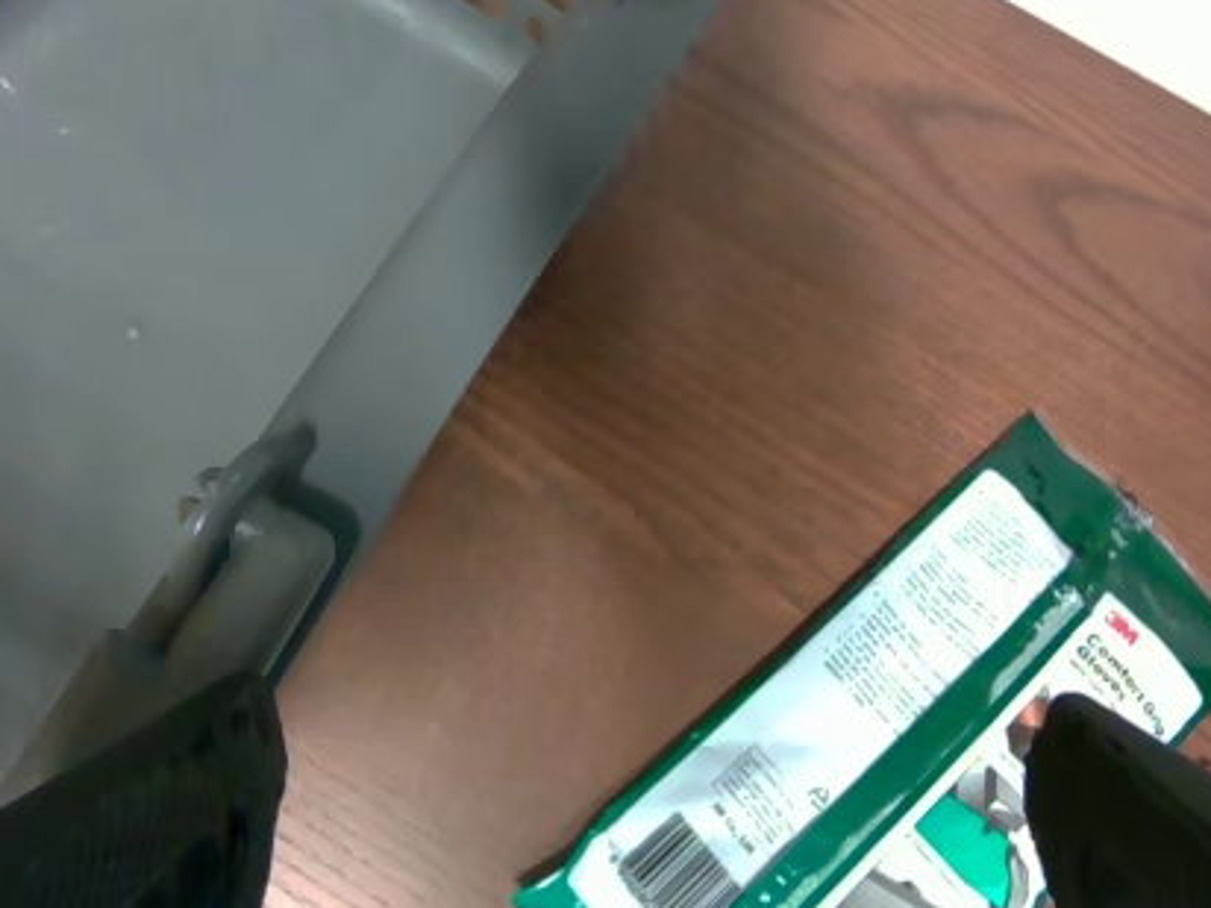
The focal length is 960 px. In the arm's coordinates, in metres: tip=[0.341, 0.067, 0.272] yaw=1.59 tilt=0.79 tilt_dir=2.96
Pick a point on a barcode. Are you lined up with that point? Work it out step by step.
Barcode: at (677, 877)
Spot straight below the gripper: (490, 720)
Error right in the image ~ 0.069 m
Error up in the image ~ -0.054 m
Image right, in the arm's axes = (cos(yaw), sin(yaw)) = (cos(1.59), sin(1.59)) = (-0.019, 1.000)
Image up, in the arm's axes = (-sin(yaw), cos(yaw)) = (-1.000, -0.019)
Move = error right * image right + error up * image up = 0.069 * (-0.019, 1.000) + (-0.054) * (-1.000, -0.019) = (0.053, 0.070) m
Goal = tip + move = (0.341, 0.067) + (0.053, 0.070) = (0.394, 0.137) m
Distance to move = sqrt(0.053**2 + 0.070**2) = 0.088 m
Lined up (within 0.02 m)? 0.088 >= 0.02, so no
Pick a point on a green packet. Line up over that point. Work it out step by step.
Green packet: at (827, 800)
Spot straight below the gripper: (490, 720)
Error right in the image ~ 0.126 m
Error up in the image ~ -0.028 m
Image right, in the arm's axes = (cos(yaw), sin(yaw)) = (cos(1.59), sin(1.59)) = (-0.019, 1.000)
Image up, in the arm's axes = (-sin(yaw), cos(yaw)) = (-1.000, -0.019)
Move = error right * image right + error up * image up = 0.126 * (-0.019, 1.000) + (-0.028) * (-1.000, -0.019) = (0.026, 0.127) m
Goal = tip + move = (0.341, 0.067) + (0.026, 0.127) = (0.367, 0.194) m
Distance to move = sqrt(0.026**2 + 0.127**2) = 0.130 m
Lined up to begin with (within 0.02 m)? 0.130 >= 0.02, so no
